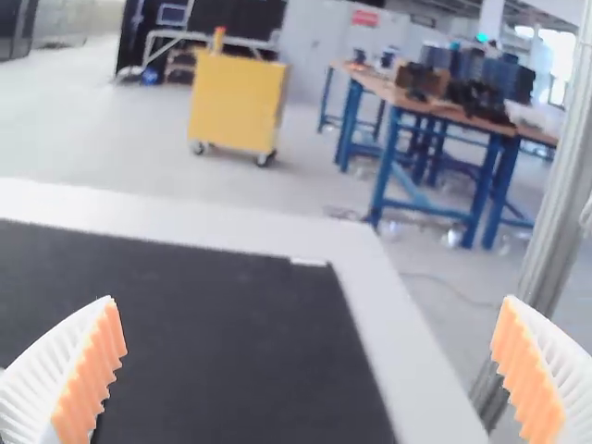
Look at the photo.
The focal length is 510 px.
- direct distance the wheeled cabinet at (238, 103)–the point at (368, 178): 126.3 cm.
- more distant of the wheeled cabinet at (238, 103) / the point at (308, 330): The wheeled cabinet at (238, 103).
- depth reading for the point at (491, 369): 94.2 cm.
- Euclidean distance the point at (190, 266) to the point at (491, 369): 62.3 cm.
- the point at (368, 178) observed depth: 424.4 cm.
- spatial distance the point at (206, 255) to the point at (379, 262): 33.9 cm.
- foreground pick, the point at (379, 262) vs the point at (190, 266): The point at (190, 266).
